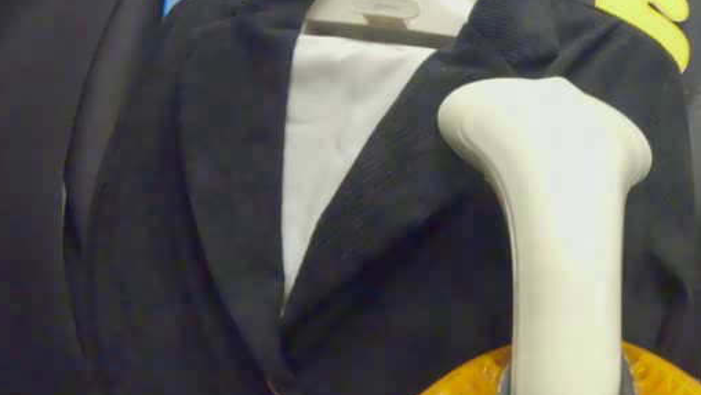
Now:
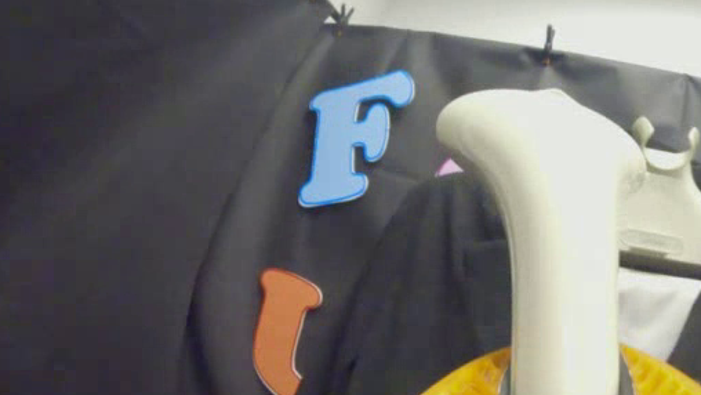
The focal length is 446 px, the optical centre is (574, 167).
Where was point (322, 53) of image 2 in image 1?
out of view
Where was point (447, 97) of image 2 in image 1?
out of view
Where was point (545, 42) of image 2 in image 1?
out of view
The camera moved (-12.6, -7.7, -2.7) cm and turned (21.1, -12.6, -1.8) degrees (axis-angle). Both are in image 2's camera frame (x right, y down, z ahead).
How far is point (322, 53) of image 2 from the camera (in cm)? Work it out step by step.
In image 1: out of view, so can't triangulate
Depth by eye: about 91.9 cm
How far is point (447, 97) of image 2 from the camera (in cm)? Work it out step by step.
In image 1: out of view, so can't triangulate
Depth by eye: about 93.0 cm
